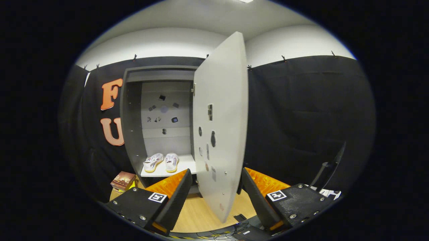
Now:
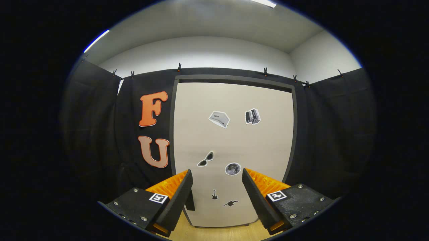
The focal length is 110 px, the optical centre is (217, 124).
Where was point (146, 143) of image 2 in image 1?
[106, 124]
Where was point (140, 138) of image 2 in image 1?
[102, 120]
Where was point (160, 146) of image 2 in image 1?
[117, 124]
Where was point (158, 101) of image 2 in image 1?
[115, 87]
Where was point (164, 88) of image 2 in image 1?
[121, 76]
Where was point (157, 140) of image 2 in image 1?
[115, 120]
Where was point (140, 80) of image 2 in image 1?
[102, 71]
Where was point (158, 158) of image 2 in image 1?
[117, 136]
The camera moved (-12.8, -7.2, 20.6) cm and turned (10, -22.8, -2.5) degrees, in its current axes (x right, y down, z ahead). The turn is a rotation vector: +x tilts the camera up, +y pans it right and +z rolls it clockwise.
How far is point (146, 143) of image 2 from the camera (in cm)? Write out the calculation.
In image 1: (106, 124)
Lens distortion: too large to triangulate
Depth by eye ≈ 76.2 cm
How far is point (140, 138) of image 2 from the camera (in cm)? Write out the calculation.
In image 1: (102, 120)
Lens distortion: too large to triangulate
Depth by eye ≈ 76.6 cm
